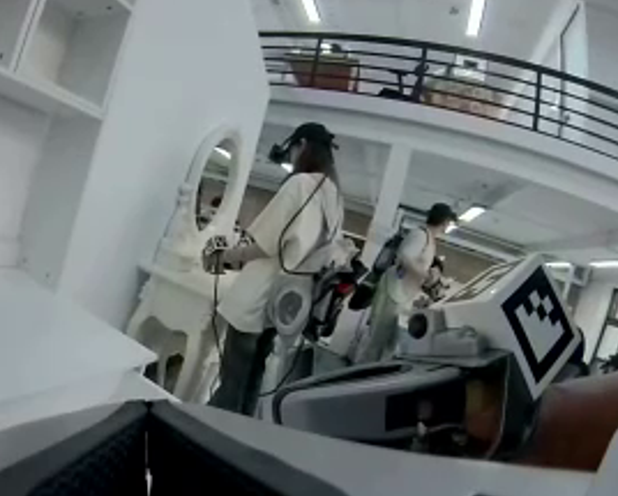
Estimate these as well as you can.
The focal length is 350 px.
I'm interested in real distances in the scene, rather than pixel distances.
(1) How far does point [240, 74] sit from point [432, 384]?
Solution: 2.12 metres
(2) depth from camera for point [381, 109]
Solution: 4.11 metres
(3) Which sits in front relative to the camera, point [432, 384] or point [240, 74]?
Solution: point [432, 384]
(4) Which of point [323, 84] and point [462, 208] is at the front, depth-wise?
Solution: point [323, 84]
